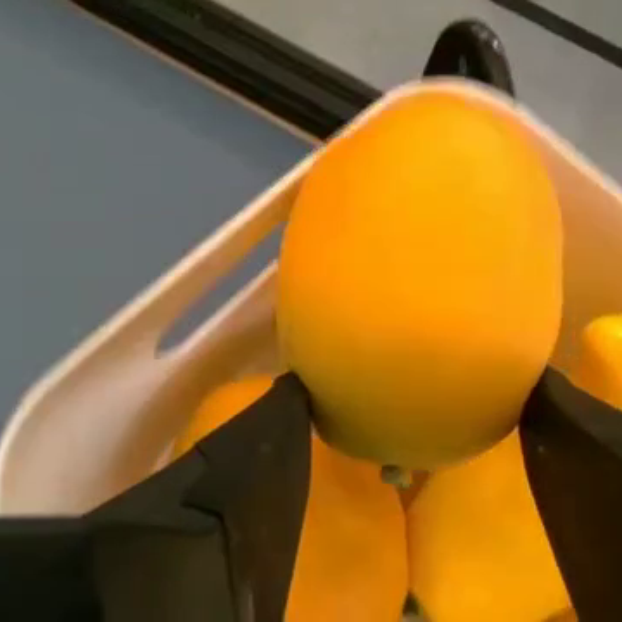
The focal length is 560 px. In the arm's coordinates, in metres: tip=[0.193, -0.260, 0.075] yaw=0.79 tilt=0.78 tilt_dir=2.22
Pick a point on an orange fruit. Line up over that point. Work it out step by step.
Orange fruit: at (418, 275)
Going straight down, the gripper lands at: (407, 406)
Offset right in the picture ≈ -0.004 m
Offset up in the picture ≈ 0.013 m
Picture right, in the arm's axes = (cos(yaw), sin(yaw)) = (cos(0.79), sin(0.79)) = (0.704, 0.710)
Picture up, in the arm's axes = (-sin(yaw), cos(yaw)) = (-0.710, 0.704)
Move = offset right × picture right + offset up × picture up = -0.004 × (0.704, 0.710) + 0.013 × (-0.710, 0.704) = (-0.012, 0.006) m
Target = tip + move = (0.193, -0.260) + (-0.012, 0.006) = (0.181, -0.254) m
Length of the move = √((-0.012)² + 0.006²) = 0.013 m
Lined up already (within 0.02 m)? 0.013 < 0.02, so yes
